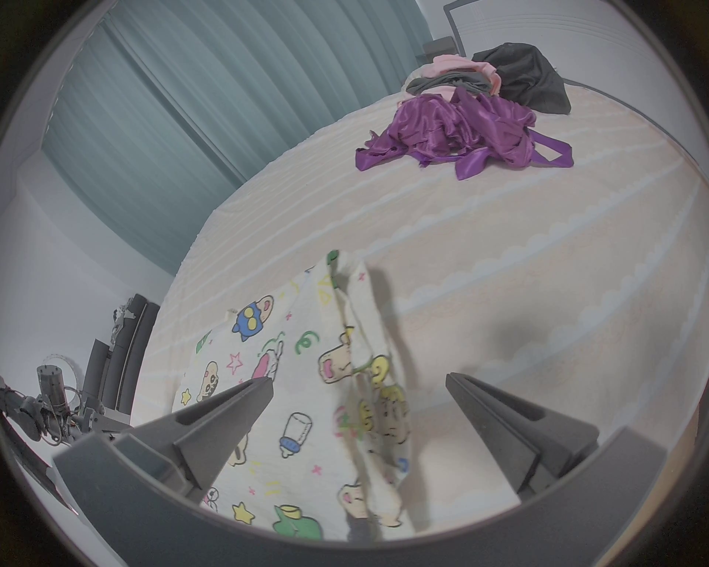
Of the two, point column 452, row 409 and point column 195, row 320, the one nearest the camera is point column 452, row 409.
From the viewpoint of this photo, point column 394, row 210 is 22.2 centimeters away.
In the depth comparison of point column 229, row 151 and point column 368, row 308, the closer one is point column 368, row 308.
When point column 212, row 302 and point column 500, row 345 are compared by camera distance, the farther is point column 212, row 302.
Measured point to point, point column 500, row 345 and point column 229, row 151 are 170.3 centimeters apart.
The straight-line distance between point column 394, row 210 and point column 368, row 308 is 14.2 centimeters.
